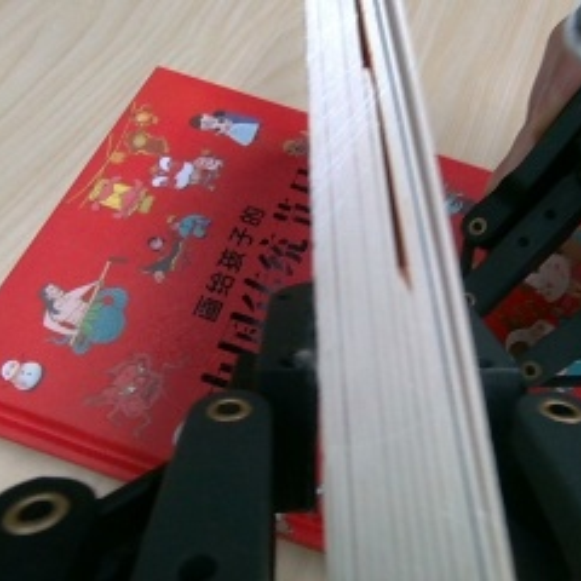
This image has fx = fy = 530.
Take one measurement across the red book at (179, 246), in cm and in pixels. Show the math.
Real size ≈ 17.5 cm
Edges: (37, 448), (280, 104)
Size in the image = √((280 − 37)² + (448 − 104)²) = 421 px
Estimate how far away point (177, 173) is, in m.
0.223
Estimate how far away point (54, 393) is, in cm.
17.4
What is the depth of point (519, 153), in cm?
15.8
